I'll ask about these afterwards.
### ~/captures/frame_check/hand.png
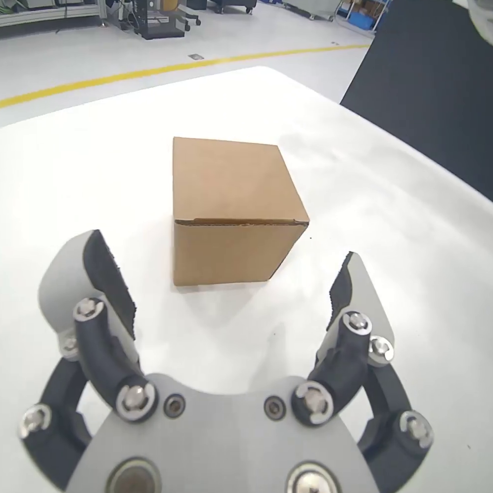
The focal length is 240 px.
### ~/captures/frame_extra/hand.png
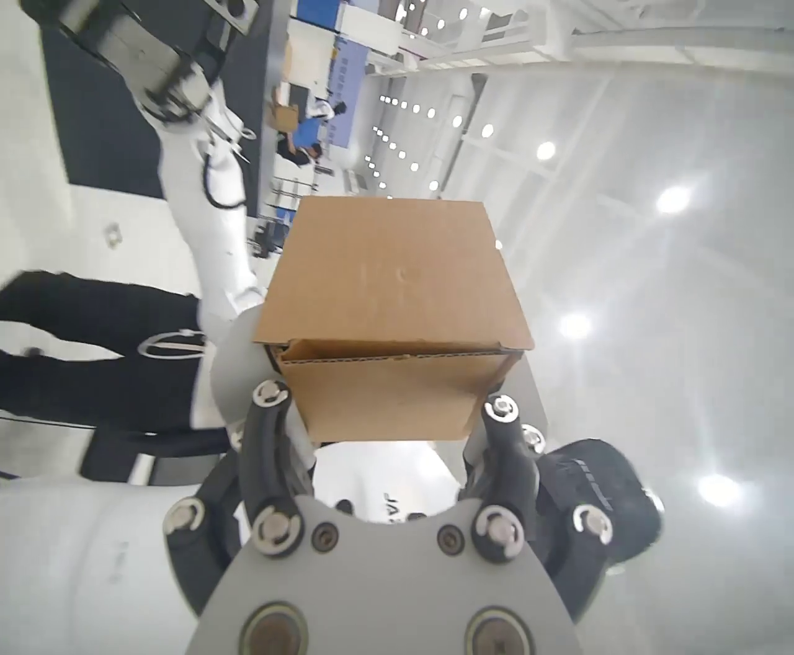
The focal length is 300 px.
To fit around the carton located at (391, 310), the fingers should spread 3.3 in.
